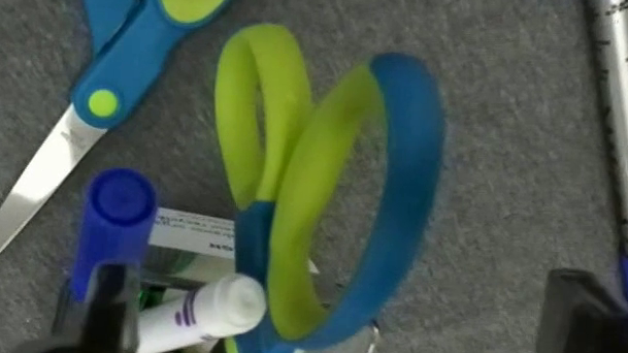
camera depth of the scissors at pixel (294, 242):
0.18 meters
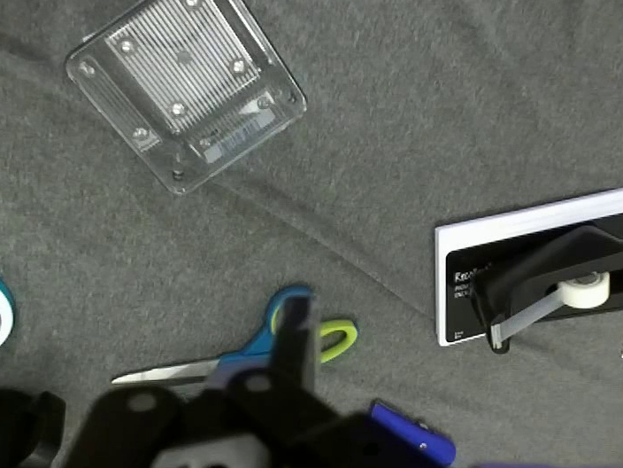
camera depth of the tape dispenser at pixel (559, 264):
0.52 meters
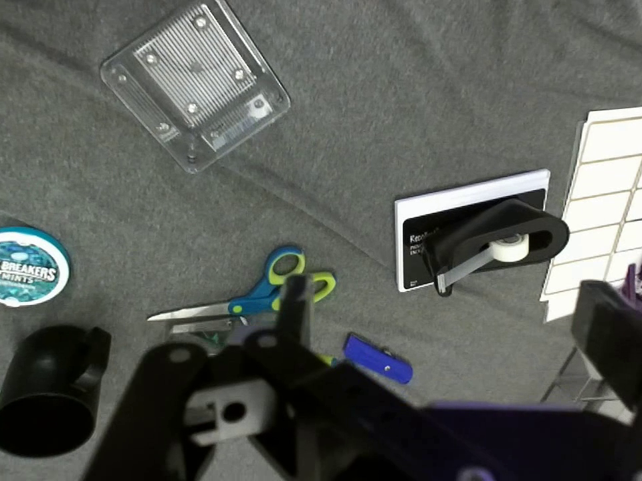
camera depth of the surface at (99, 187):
0.47 meters
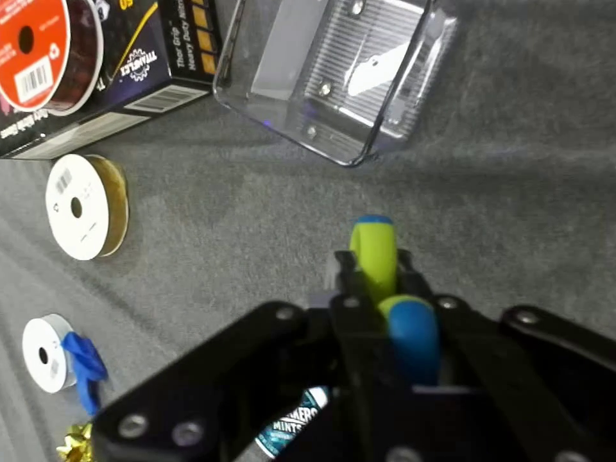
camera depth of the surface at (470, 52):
0.26 meters
